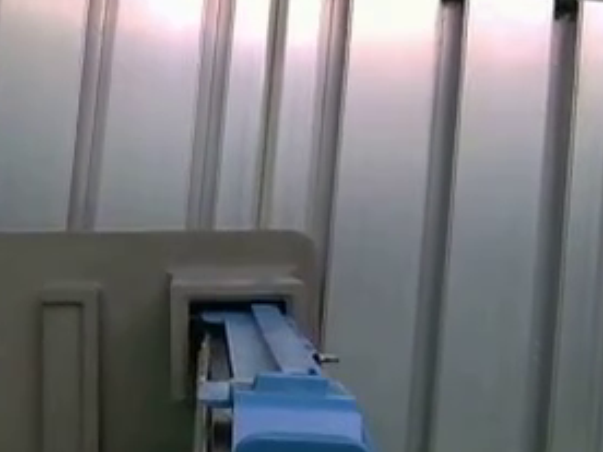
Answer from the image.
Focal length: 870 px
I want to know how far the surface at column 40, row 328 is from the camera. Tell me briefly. 27.0 cm from the camera.
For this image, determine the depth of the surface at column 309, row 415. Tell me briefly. Somewhere near 11.7 cm.
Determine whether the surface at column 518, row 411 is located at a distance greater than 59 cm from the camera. No
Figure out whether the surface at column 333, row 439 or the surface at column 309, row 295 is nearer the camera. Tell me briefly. The nearer one is the surface at column 333, row 439.
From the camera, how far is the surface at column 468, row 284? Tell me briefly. It's about 30.1 cm away.
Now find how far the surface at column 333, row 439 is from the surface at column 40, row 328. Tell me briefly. 18.2 cm or so.
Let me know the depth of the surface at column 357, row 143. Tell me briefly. It's 29.5 cm away.
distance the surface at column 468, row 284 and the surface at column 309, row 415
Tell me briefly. The distance is about 19.2 cm.
